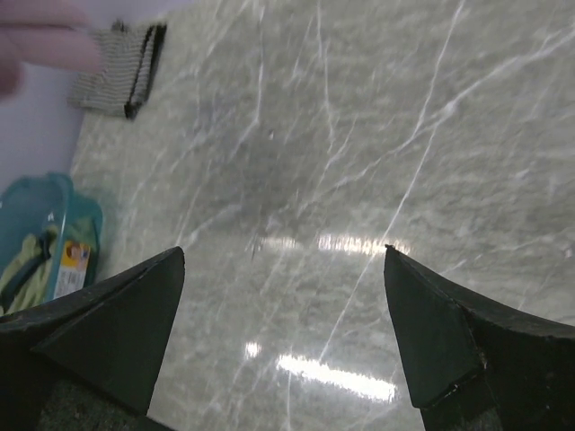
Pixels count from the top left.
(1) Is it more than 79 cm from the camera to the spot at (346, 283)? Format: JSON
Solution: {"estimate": false}
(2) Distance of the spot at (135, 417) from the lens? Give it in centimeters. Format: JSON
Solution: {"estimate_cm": 10.5}
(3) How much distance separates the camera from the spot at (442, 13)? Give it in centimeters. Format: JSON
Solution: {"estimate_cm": 41.8}
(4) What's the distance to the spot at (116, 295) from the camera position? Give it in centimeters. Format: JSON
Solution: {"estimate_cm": 9.5}
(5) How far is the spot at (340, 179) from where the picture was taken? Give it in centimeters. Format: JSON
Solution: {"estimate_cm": 43.4}
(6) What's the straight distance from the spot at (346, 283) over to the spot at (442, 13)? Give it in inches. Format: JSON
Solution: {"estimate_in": 13.4}
